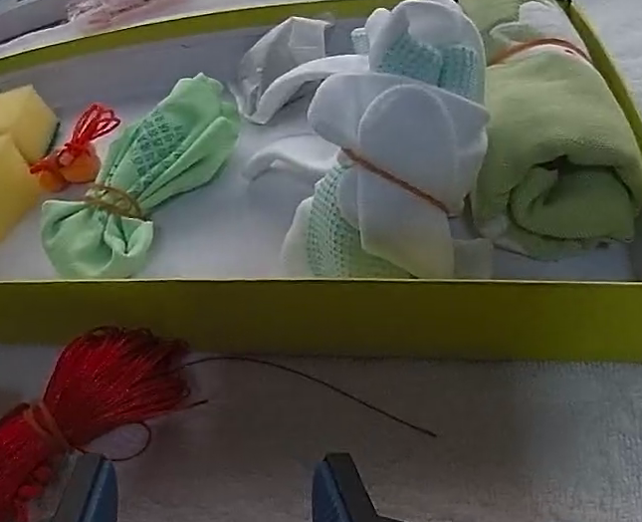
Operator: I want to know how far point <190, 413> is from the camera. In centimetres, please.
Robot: around 16.0 cm
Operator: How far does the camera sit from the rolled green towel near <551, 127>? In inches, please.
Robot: around 5.8 in
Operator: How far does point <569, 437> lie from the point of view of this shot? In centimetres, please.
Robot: around 14.0 cm
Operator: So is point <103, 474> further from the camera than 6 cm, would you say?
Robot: yes
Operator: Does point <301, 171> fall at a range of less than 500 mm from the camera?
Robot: yes
